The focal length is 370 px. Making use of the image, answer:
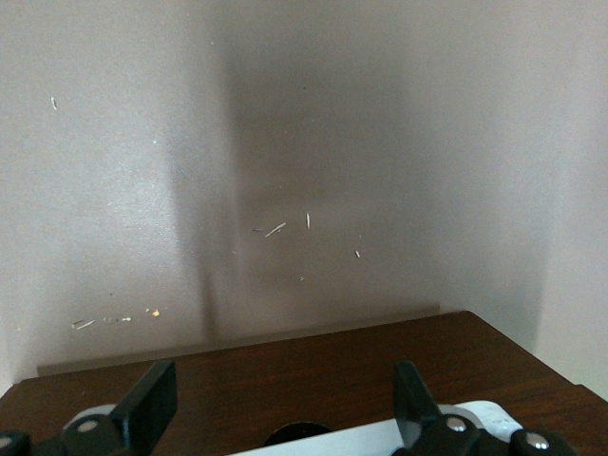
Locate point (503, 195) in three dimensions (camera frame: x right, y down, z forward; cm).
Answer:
(15.7, -2.9, 29.3)

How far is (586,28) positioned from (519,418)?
0.28 meters

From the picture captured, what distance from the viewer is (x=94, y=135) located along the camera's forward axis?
22.0 cm

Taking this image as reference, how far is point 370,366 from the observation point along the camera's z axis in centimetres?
24.1

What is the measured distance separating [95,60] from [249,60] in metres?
0.09

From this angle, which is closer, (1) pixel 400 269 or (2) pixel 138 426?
(2) pixel 138 426

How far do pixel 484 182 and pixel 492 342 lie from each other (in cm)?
12.0

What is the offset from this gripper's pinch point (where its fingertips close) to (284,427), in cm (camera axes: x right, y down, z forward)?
(-0.1, 4.1, 2.8)

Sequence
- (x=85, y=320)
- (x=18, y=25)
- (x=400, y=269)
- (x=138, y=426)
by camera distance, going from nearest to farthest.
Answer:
(x=138, y=426), (x=18, y=25), (x=85, y=320), (x=400, y=269)

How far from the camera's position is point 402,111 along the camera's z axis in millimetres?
258

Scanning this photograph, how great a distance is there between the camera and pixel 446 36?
0.25 m

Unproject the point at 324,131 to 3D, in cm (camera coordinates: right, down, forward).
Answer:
(1.2, -6.8, 24.9)

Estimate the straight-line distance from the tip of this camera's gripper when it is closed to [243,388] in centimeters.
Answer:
7.3

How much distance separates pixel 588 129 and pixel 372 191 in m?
0.19

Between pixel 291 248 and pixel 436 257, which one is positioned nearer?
pixel 291 248

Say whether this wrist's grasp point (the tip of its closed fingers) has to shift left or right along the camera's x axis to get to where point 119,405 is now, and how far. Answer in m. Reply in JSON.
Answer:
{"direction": "left", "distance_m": 0.050}

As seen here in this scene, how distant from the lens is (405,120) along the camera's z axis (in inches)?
10.23

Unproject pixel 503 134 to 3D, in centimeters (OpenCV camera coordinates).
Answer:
(15.0, -7.5, 27.9)

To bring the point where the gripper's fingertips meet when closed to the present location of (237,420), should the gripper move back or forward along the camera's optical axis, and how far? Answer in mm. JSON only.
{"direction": "forward", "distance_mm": 33}

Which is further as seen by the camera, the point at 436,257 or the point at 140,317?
the point at 436,257

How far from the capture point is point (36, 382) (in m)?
0.24

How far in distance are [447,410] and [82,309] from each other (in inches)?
9.01

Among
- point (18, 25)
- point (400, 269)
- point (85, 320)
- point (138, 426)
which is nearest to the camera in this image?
point (138, 426)

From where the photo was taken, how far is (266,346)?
0.27 meters

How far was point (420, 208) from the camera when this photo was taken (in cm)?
28.0

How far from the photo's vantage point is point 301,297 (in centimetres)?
27.7

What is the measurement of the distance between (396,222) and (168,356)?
19.4cm
